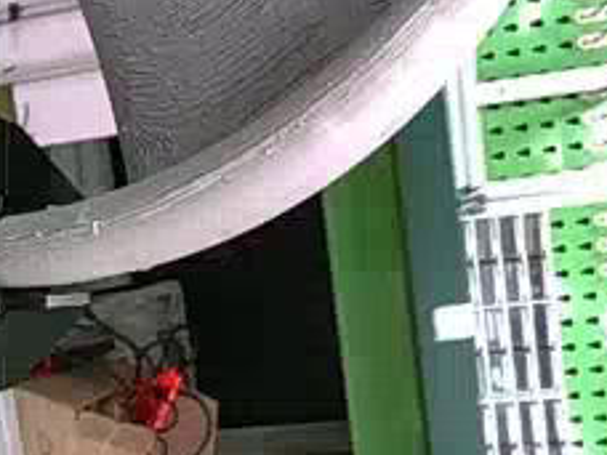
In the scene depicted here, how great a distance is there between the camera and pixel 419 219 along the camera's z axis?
0.322 metres

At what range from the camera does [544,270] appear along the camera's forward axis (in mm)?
992

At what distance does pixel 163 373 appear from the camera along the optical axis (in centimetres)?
79.5

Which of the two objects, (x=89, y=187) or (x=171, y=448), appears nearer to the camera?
(x=171, y=448)

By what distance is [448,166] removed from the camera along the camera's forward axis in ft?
1.046

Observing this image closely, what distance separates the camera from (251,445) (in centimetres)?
130.5

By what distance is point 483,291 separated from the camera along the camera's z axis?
1.009 metres

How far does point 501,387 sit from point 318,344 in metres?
0.413

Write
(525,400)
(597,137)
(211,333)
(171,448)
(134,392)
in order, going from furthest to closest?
1. (211,333)
2. (597,137)
3. (525,400)
4. (171,448)
5. (134,392)

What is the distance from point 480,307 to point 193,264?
2.081 ft

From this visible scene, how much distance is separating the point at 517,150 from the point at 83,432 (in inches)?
36.45

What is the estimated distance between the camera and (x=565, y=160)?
3.721 ft

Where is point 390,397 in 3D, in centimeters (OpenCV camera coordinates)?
(6.8, 13.4, 44.5)

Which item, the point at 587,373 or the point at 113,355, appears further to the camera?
the point at 587,373

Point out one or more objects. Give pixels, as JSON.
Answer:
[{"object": "seemingly stiff gray wheel", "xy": [326, 142]}]

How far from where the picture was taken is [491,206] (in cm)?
35.7

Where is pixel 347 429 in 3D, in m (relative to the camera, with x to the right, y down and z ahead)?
(0.099, 0.455, 1.268)

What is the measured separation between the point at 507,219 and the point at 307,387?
22.76 inches
